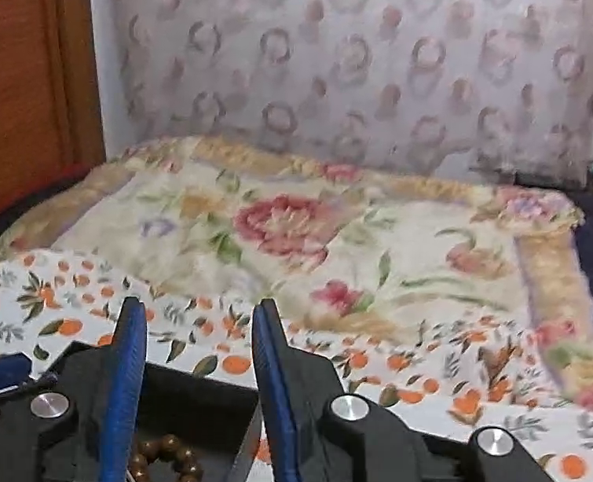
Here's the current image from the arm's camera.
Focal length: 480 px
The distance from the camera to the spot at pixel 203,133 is 220.0 cm.
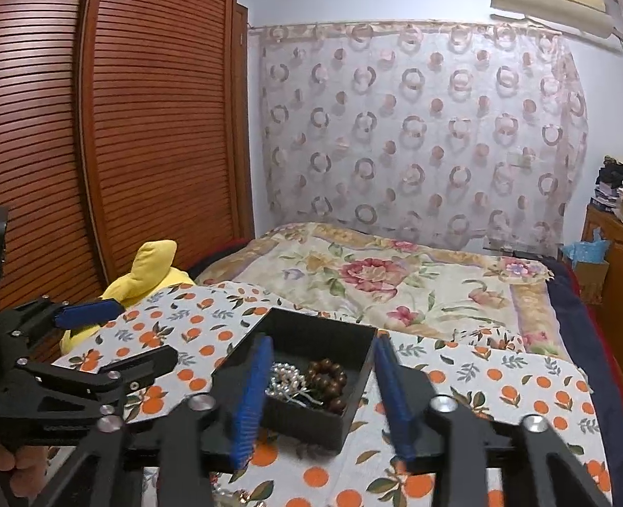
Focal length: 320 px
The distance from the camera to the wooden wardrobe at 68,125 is 64.5 cm.
